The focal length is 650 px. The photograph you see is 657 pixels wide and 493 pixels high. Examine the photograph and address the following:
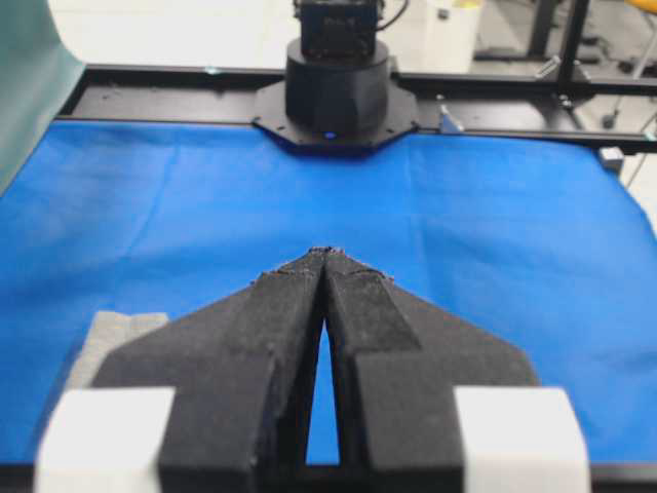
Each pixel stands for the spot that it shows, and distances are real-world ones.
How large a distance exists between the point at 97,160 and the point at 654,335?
2.302 ft

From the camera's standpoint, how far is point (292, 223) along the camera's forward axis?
62.8 centimetres

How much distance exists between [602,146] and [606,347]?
744 mm

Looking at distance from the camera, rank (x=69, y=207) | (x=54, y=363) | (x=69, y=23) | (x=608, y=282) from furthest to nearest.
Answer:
(x=69, y=23)
(x=69, y=207)
(x=608, y=282)
(x=54, y=363)

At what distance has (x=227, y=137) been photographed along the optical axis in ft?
2.55

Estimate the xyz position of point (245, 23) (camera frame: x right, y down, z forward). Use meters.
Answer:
(-0.246, -0.760, 2.264)

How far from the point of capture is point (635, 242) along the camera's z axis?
60.5cm

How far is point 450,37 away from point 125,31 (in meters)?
1.21

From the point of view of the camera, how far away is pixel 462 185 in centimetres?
69.0

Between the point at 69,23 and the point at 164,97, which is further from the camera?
the point at 69,23

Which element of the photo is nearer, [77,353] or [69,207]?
[77,353]

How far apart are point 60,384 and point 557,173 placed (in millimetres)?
694

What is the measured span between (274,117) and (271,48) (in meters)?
1.34

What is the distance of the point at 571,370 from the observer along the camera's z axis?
100 millimetres

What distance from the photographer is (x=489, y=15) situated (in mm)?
3319

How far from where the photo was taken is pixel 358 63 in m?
0.74

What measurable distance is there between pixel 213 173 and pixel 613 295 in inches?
16.23

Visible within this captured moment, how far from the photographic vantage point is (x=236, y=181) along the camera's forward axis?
0.69 meters

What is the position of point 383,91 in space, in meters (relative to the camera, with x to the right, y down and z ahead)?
(0.079, -0.177, 0.770)

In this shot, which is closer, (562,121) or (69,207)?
(69,207)

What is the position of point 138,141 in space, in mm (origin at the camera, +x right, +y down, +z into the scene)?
(-210, -118, 766)

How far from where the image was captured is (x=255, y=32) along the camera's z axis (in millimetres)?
2186

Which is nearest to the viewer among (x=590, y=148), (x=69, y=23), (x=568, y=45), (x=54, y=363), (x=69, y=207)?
(x=54, y=363)
